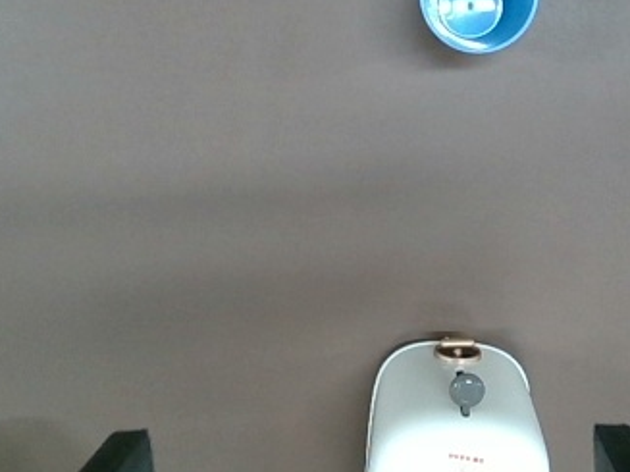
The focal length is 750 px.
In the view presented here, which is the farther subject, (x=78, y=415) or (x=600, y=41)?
(x=78, y=415)

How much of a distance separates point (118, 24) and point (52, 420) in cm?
36.8

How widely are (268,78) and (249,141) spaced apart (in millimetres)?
57

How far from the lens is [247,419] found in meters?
0.713

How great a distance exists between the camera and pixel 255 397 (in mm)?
708

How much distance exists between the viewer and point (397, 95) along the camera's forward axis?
0.626 metres

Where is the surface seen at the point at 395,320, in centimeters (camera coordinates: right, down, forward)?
(7.3, 7.5, 67.1)

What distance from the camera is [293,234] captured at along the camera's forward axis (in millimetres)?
667

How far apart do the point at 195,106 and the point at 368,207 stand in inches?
6.77

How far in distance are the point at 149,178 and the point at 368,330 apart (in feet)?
0.770

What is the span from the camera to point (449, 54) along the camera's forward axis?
24.08 inches

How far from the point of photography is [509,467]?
51.6cm

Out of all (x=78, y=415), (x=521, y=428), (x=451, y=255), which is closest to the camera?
(x=521, y=428)

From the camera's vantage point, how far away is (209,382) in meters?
0.710

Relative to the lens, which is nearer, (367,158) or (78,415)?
(367,158)

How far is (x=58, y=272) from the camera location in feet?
2.320

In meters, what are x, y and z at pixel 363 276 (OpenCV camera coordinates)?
(0.044, 0.035, 0.667)

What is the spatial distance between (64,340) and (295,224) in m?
0.239

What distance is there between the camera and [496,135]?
621 mm

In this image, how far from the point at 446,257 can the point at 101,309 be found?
1.026 ft

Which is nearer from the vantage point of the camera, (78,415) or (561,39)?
(561,39)

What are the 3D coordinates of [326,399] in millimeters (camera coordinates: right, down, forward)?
(13, 148, 698)

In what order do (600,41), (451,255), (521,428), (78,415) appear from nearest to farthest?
(521,428)
(600,41)
(451,255)
(78,415)
